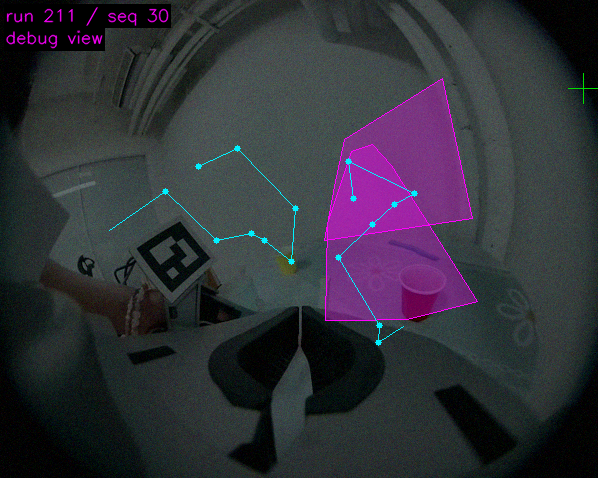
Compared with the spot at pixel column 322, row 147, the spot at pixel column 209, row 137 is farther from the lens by 28 cm.
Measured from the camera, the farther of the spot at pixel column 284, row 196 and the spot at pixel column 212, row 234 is the spot at pixel column 212, row 234.
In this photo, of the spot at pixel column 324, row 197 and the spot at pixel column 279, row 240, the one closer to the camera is the spot at pixel column 324, row 197.
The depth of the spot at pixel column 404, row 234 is 50 cm.
